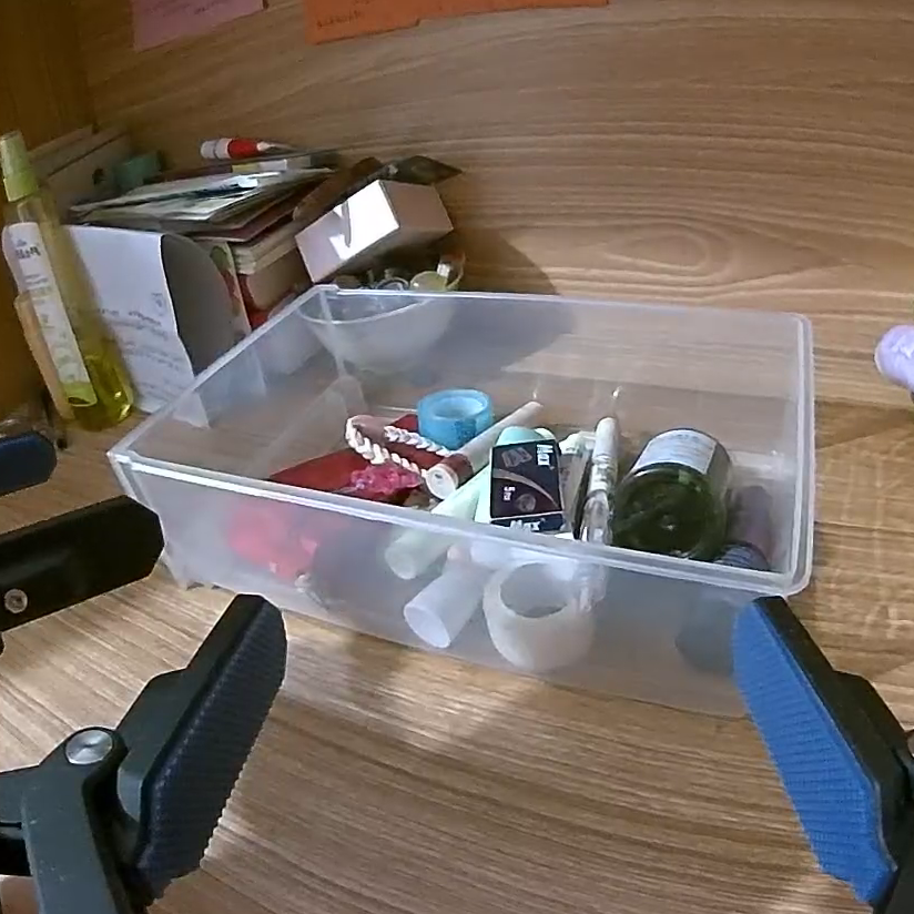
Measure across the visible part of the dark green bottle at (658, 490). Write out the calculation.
Actual span ≈ 3.9 cm
Edge pixels: (616, 485), (726, 498)
Span in the image = √((726 - 616)² + (498 - 485)²) = 111 px
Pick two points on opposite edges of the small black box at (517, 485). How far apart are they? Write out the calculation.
Actual span ≈ 2.6 cm
Edge pixels: (490, 485), (560, 485)
Span in the image = 560 - 490 = 70 px
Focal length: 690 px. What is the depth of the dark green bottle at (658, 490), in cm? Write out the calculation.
Depth = focal length × actual span / span in the image = 690 × 3.9 / 111 = 24.2 cm
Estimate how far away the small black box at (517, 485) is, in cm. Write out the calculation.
Depth = focal length × actual span / span in the image = 690 × 2.6 / 70 = 25.6 cm
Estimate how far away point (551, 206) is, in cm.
41.0
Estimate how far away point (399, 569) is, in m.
0.217
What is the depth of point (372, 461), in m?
0.313
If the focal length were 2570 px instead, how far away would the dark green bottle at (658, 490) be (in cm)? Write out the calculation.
Depth = focal length × actual span / span in the image = 2570 × 3.9 / 111 = 90.3 cm
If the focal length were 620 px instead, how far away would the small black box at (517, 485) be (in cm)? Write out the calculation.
Depth = focal length × actual span / span in the image = 620 × 2.6 / 70 = 23.0 cm
